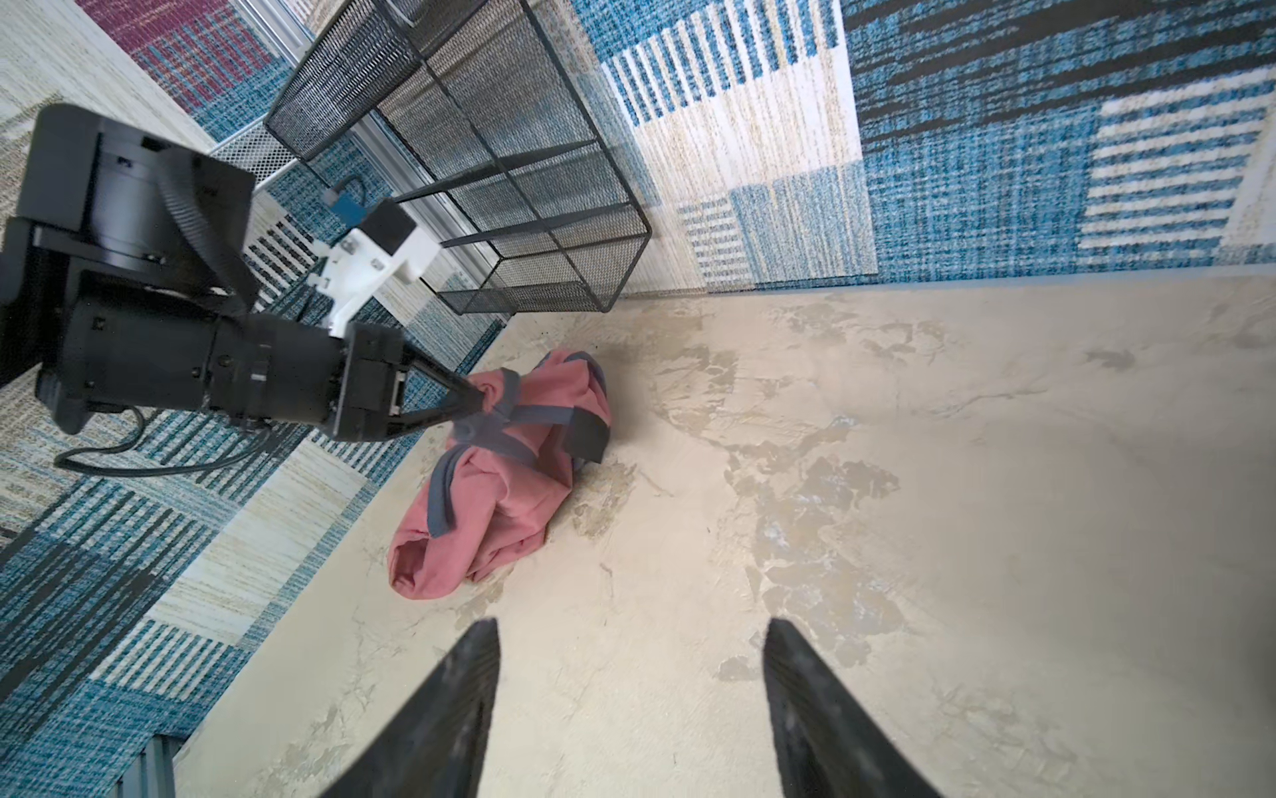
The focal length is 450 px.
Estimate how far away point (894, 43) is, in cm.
31.5
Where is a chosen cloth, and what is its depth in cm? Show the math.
Location: (497, 497)
Edges: (445, 451), (560, 505)
Apparent size = sqrt((560 - 445)^2 + (505 - 451)^2) = 127 px
Real size: about 11.8 cm
Depth = focal length * real size / apparent size = 450 * 11.8 / 127 = 41.8 cm
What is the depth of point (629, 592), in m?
0.359
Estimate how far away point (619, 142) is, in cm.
48.9
